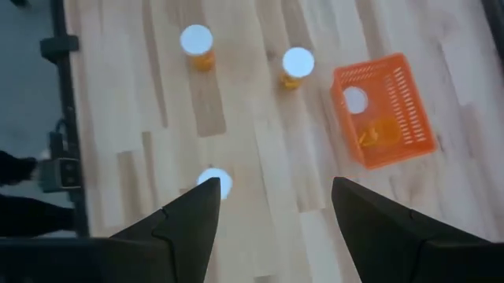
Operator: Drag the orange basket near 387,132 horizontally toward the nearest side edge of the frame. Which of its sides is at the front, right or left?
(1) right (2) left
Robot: (1) right
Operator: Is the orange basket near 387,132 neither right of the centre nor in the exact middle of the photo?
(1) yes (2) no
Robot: (2) no
